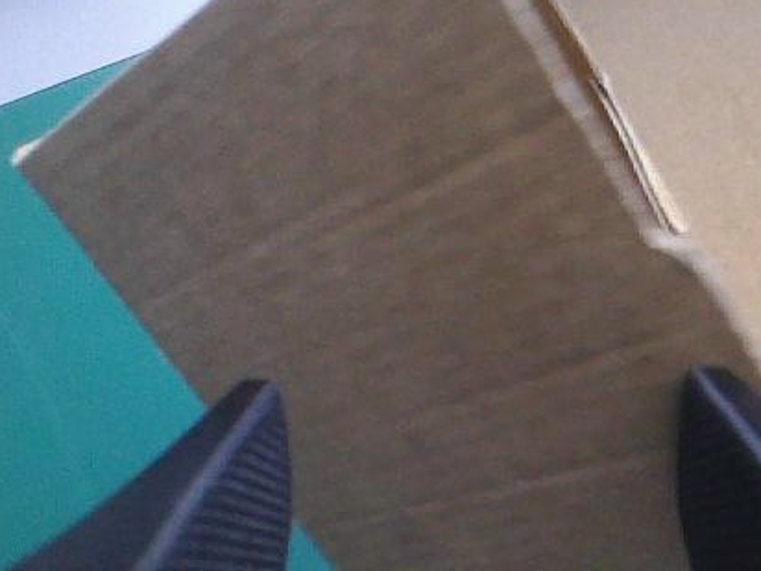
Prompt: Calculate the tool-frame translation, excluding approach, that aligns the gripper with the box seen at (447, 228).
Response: It's 5 mm left and 25 mm up in the gripper's frame.

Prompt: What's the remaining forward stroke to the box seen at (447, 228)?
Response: Around 12 mm to go.

